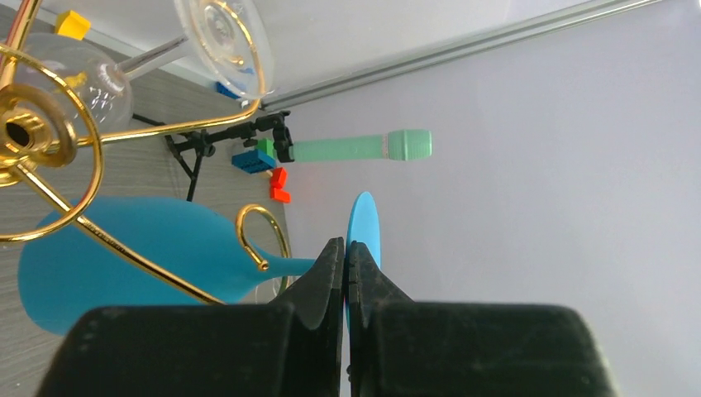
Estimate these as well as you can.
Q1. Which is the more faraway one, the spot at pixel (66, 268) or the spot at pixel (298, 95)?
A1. the spot at pixel (298, 95)

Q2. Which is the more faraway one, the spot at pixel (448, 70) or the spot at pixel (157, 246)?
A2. the spot at pixel (448, 70)

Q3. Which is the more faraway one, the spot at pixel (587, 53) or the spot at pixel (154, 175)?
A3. the spot at pixel (587, 53)

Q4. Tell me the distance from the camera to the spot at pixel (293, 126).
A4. roughly 92.2 cm

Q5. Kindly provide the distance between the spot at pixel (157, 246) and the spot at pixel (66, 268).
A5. roughly 5.6 cm

